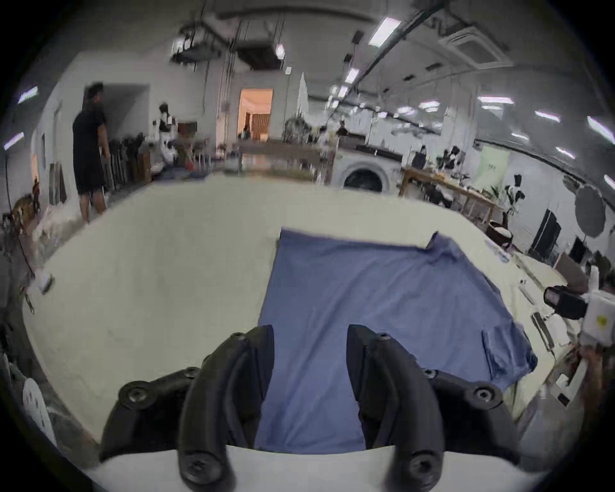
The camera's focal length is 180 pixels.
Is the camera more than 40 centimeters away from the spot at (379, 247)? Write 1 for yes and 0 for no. 1
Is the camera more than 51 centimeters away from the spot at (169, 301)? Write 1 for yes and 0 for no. 0
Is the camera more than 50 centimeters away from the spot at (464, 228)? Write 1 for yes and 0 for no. 1
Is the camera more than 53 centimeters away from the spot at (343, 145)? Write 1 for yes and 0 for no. 1
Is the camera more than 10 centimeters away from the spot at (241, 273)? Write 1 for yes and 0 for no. 1
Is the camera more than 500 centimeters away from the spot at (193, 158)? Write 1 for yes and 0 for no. 0
